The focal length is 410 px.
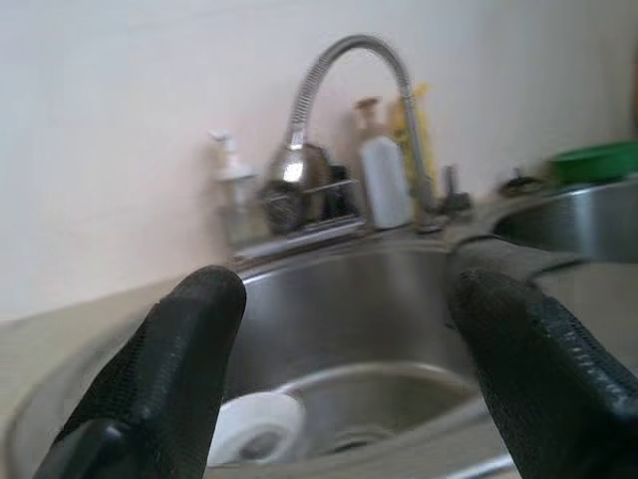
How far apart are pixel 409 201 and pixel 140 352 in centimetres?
56.5

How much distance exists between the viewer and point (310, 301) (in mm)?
556

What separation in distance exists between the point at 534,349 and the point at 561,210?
0.645 meters

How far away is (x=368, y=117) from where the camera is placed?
0.598 meters

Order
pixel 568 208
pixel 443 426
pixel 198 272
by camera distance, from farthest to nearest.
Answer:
pixel 568 208 > pixel 443 426 > pixel 198 272

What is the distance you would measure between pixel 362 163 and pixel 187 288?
53.4 cm

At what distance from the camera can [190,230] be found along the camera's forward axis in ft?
1.997

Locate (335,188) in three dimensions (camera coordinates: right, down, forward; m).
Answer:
(0.017, -0.072, 0.570)

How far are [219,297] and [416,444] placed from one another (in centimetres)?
13.5

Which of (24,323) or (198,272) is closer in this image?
(198,272)

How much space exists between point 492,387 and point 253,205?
515 millimetres

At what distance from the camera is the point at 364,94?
24.87 inches

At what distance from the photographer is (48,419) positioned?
266mm

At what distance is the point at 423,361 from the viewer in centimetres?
53.2

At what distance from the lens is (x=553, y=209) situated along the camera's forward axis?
2.035 feet

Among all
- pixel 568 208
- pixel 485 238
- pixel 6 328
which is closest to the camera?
pixel 485 238

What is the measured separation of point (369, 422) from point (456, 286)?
433 millimetres

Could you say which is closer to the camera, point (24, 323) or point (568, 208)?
point (24, 323)

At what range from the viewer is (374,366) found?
0.562 meters

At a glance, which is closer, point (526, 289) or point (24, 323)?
point (526, 289)

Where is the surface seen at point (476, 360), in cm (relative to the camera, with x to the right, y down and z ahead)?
(3.4, 2.7, 9.1)

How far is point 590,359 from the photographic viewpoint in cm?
6.2

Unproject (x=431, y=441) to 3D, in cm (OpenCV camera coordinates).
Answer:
(4.7, 8.8, 17.7)
